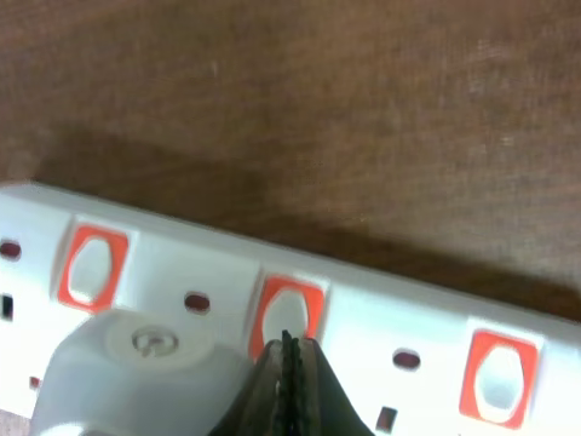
What's the camera's distance to the spot at pixel column 139, row 177? Measure in inches. Leave out the unit.
4.9

Compute the depth of the spot at pixel column 270, row 91 in camera coordinates. Measure in inches. Leave out the unit.
4.5

Looking at this photo, what's the depth of the spot at pixel column 53, row 396? Measure in inches. Leave out the unit.
3.0

